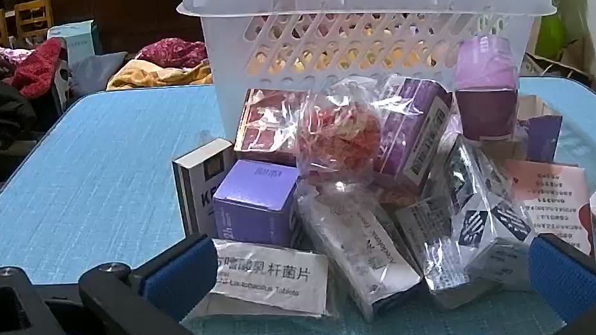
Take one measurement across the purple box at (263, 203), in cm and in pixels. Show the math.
Physical span ≈ 4.1 cm
Opposite edges: (213, 196), (292, 207)
Span in pixels = √((292 - 213)² + (207 - 196)²) = 80 px
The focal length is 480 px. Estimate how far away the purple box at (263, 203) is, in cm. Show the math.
Distance from the camera = focal length · physical span / span in pixels = 480 · 4.1 / 80 = 24.6 cm
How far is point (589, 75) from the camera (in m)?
1.135
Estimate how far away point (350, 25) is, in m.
0.334
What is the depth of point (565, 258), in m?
0.113
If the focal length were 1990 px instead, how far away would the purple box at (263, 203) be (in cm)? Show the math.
Distance from the camera = focal length · physical span / span in pixels = 1990 · 4.1 / 80 = 102.0 cm
